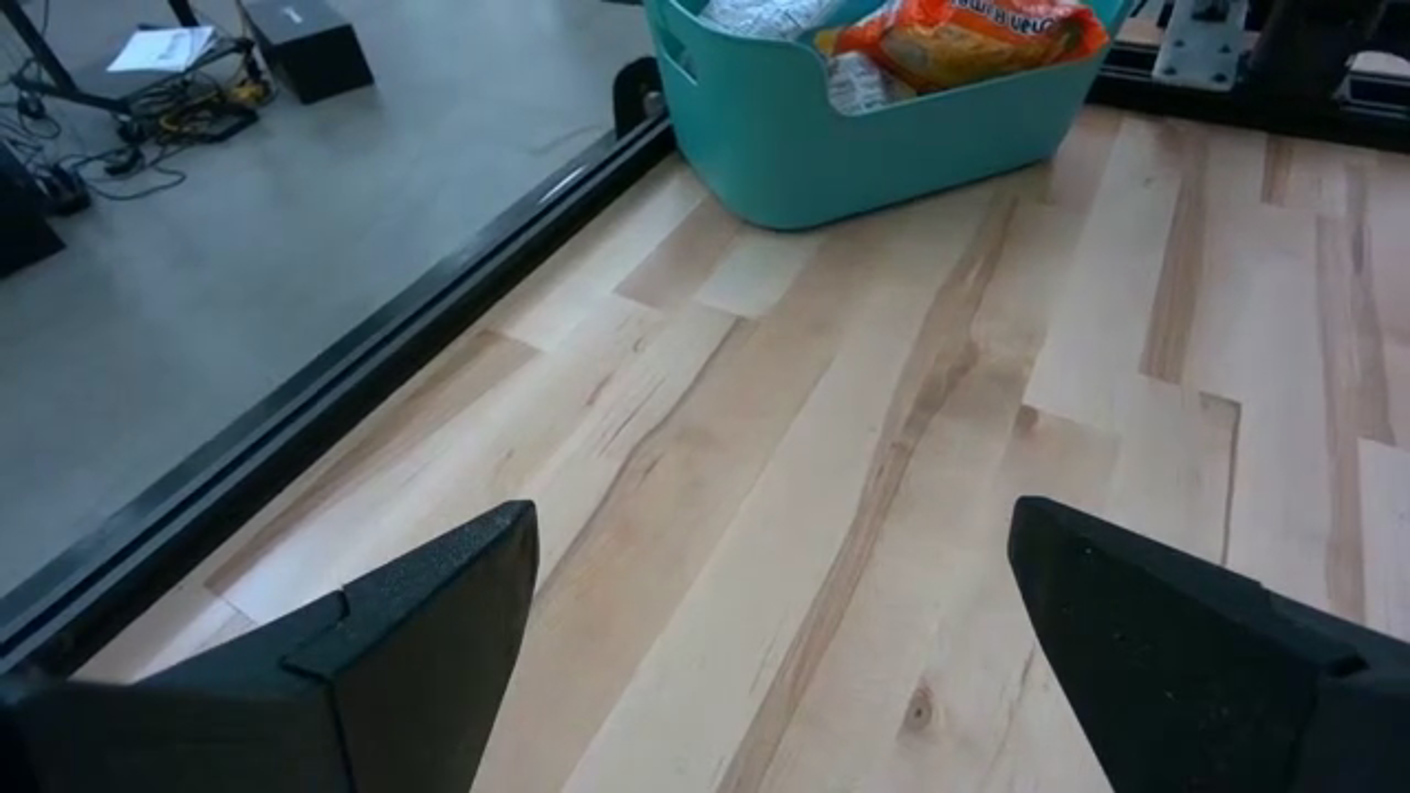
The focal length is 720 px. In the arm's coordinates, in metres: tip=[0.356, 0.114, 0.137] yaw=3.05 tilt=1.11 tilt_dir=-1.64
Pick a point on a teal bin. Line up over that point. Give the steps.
Teal bin: at (800, 164)
Spot straight below the gripper: below the image
Gap right in the image ≈ 0.033 m
Gap up in the image ≈ 0.294 m
Image right, in the arm's axes = (cos(yaw), sin(yaw)) = (cos(3.05), sin(3.05)) = (-0.996, 0.091)
Image up, in the arm's axes = (-sin(yaw), cos(yaw)) = (-0.091, -0.996)
Move = gap right · image right + gap up · image up = 0.033 · (-0.996, 0.091) + 0.294 · (-0.091, -0.996) = (-0.060, -0.290) m
New position = tip + move = (0.356, 0.114) + (-0.060, -0.290) = (0.296, -0.176) m
Length of the move = √((-0.060)² + (-0.290)²) = 0.296 m
Lined up to begin with (within 0.02 m)? 0.296 ≥ 0.02, so no
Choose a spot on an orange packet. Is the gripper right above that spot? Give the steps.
Orange packet: at (948, 42)
Spot straight below the gripper: below the image
Gap right in the image ≈ 0.115 m
Gap up in the image ≈ 0.338 m
Image right, in the arm's axes = (cos(yaw), sin(yaw)) = (cos(3.05), sin(3.05)) = (-0.996, 0.091)
Image up, in the arm's axes = (-sin(yaw), cos(yaw)) = (-0.091, -0.996)
Move = gap right · image right + gap up · image up = 0.115 · (-0.996, 0.091) + 0.338 · (-0.091, -0.996) = (-0.145, -0.326) m
New position = tip + move = (0.356, 0.114) + (-0.145, -0.326) = (0.211, -0.212) m
Length of the move = √((-0.145)² + (-0.326)²) = 0.357 m
Lined up (within 0.02 m)? 0.357 ≥ 0.02, so no
